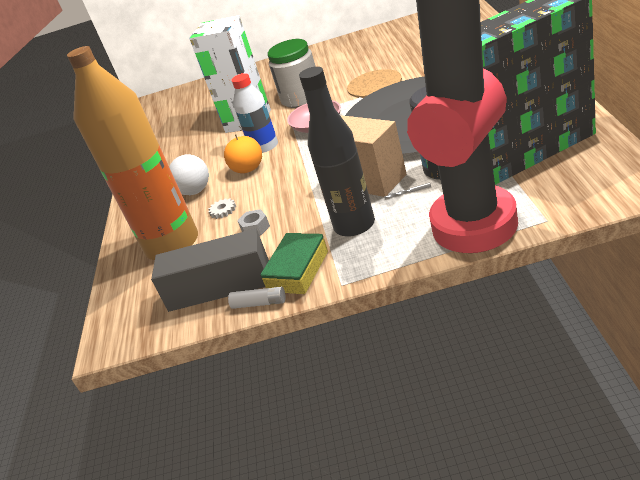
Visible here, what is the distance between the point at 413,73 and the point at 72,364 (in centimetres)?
140.9

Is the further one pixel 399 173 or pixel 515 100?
pixel 399 173

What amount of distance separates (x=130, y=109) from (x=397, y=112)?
476mm

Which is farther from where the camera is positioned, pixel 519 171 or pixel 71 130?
pixel 71 130

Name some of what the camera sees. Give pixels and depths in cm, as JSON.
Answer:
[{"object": "jar", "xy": [289, 69], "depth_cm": 127.1}, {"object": "nut", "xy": [254, 221], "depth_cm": 104.0}]

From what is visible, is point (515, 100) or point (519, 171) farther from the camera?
point (519, 171)

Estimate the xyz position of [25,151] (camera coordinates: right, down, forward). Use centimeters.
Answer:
(-149.4, -44.9, 355.1)

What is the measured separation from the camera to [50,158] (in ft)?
11.150

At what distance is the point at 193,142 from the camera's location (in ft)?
4.332

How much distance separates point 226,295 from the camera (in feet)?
3.018

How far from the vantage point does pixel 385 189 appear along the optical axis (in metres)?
1.004

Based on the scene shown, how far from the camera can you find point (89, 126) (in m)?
0.902

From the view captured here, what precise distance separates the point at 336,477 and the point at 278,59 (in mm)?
918

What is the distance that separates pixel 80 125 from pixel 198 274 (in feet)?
0.815

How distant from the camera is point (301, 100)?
4.289 ft

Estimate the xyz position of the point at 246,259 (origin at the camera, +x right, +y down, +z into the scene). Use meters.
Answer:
(-0.093, 0.025, 0.888)

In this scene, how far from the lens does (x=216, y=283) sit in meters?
0.907

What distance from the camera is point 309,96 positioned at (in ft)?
2.795
